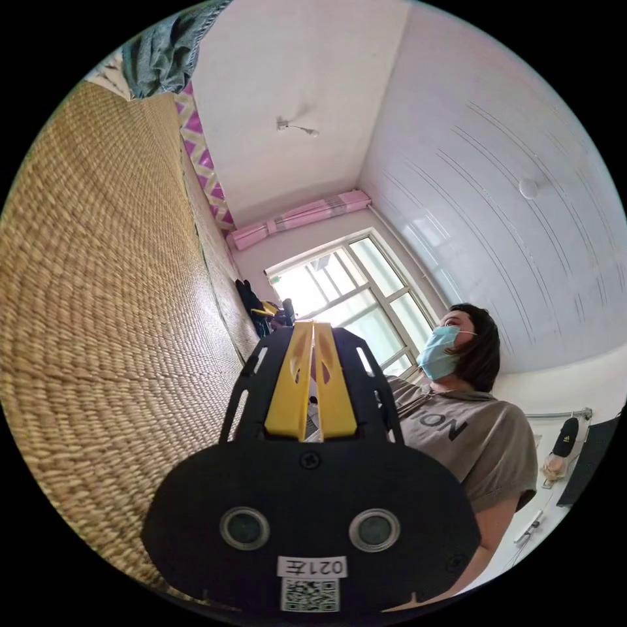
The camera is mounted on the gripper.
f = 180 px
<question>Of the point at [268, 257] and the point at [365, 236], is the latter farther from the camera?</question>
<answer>Yes</answer>
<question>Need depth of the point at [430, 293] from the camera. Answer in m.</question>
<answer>2.41 m</answer>
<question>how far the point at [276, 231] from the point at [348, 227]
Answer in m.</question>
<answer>1.06 m</answer>
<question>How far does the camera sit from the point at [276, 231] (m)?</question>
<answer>2.31 m</answer>
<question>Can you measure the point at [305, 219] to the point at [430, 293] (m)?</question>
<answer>2.09 m</answer>
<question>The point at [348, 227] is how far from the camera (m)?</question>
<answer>2.53 m</answer>
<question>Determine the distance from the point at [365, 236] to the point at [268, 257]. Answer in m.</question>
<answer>1.52 m</answer>
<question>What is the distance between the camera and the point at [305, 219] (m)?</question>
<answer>2.37 m</answer>
